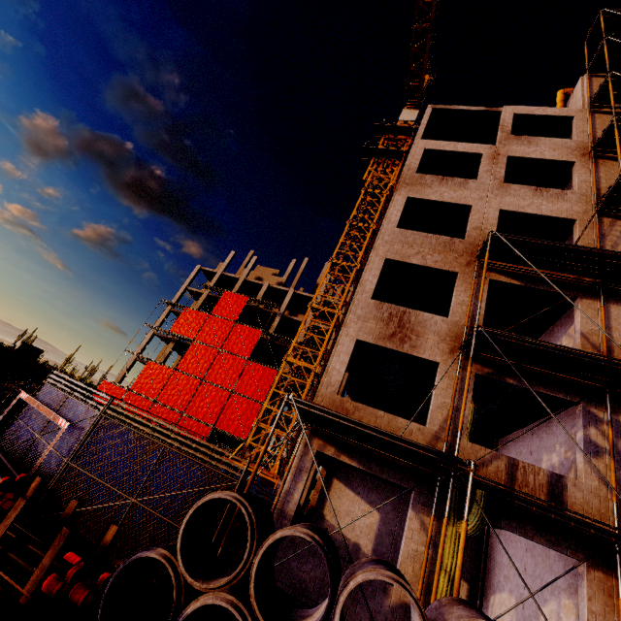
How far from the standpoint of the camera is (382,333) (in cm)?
1128

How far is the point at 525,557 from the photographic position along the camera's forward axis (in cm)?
1070

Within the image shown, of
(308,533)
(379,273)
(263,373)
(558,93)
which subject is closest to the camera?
(308,533)

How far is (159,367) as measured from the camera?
3716 centimetres

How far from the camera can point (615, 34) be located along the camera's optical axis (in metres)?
16.7

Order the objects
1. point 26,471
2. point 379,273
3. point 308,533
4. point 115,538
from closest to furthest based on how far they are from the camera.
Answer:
1. point 308,533
2. point 115,538
3. point 26,471
4. point 379,273

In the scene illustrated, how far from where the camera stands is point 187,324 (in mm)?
39906

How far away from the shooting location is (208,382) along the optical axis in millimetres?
35844

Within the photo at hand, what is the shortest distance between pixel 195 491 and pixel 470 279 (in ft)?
37.1

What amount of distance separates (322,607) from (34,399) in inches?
353

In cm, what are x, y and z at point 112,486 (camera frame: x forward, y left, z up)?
(661, 422, -375)

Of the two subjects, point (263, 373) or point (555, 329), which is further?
point (263, 373)

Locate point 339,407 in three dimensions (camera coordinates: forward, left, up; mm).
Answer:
(10109, -932, -3143)

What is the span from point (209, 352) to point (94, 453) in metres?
31.1

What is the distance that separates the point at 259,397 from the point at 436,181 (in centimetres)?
2677

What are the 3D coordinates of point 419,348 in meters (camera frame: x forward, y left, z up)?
(10.78, -3.79, -1.33)

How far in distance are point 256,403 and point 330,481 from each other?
18.5 m

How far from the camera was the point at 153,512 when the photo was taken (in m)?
6.23

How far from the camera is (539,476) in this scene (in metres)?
8.41

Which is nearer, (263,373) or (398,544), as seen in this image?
(398,544)

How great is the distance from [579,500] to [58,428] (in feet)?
44.3

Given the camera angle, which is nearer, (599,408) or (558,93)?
(599,408)

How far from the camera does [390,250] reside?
43.5 ft
